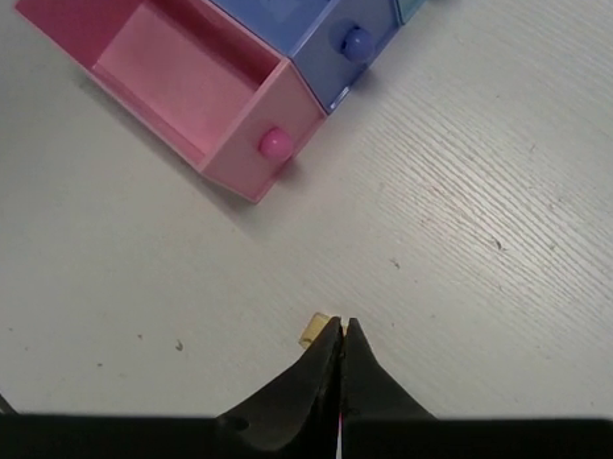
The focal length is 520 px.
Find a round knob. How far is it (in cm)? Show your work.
Pixel: (357, 48)
Edges: (358, 28), (358, 62)
Size in pixels = 62 − 28 = 34 px
Actual size ≈ 1.8 cm
Depth = focal length × actual size ÷ size in pixels = 520 × 1.8 ÷ 34 = 27.5 cm
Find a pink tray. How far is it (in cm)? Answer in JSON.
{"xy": [228, 103], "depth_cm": 34.4}
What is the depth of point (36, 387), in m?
0.36
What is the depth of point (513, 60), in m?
0.31
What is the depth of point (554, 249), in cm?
29.9
